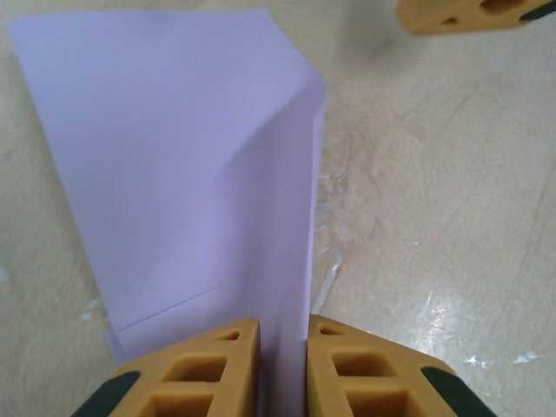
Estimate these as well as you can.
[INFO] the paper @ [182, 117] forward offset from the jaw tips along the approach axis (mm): 55
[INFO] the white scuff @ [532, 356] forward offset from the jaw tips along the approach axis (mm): 9
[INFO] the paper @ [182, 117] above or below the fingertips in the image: above
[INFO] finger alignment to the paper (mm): left: 34; up: 47
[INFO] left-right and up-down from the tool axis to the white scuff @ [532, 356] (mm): right: 84; down: 21
